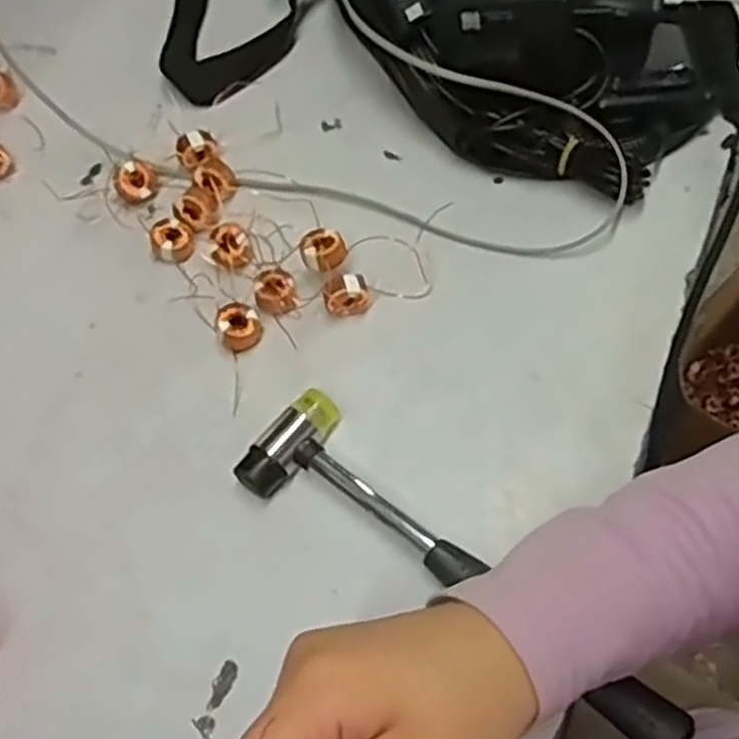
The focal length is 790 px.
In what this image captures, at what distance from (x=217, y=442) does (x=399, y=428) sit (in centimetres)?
9.7

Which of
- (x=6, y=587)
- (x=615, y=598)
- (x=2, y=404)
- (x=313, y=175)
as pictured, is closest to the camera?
(x=615, y=598)

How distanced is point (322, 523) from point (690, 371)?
2.680ft

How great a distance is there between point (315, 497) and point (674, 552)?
0.180 meters

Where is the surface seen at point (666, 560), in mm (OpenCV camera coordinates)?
(107, 69, 279)

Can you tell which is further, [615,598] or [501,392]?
[501,392]

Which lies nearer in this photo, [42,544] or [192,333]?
[42,544]

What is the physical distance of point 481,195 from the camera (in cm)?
50.2

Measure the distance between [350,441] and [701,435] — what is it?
1.850 ft

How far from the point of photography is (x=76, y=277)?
480 mm

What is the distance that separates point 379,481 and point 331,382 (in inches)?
2.62

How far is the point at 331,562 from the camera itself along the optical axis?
0.382m

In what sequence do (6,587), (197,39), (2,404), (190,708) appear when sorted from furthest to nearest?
(197,39), (2,404), (6,587), (190,708)

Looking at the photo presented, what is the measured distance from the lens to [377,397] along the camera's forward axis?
429mm

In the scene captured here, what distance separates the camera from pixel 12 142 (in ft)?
1.775

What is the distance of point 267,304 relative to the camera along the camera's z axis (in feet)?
1.475

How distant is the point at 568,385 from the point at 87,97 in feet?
1.212

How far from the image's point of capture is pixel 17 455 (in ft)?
1.389

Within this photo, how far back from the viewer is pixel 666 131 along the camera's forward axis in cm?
48.1

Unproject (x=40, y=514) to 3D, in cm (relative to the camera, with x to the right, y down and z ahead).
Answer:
(-17.1, 7.6, 40.9)

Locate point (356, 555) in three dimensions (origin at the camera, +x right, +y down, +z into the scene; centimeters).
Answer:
(-0.6, 9.2, 38.2)

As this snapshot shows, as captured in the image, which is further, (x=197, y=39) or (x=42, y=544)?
(x=197, y=39)

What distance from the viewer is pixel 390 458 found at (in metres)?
0.408
